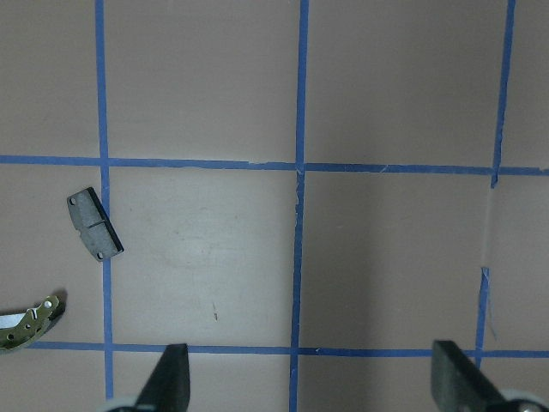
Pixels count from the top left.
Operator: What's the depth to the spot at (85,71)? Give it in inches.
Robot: Around 18.6 inches.
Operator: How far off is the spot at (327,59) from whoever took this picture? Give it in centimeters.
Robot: Maybe 47.3 centimeters.
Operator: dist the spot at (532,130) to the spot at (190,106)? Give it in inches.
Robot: approx 16.4 inches
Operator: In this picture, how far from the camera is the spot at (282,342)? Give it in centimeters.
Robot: Somewhere near 51.5 centimeters.
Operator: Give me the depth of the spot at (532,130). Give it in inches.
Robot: Looks like 19.1 inches.
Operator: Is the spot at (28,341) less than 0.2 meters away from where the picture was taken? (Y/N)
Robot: N.
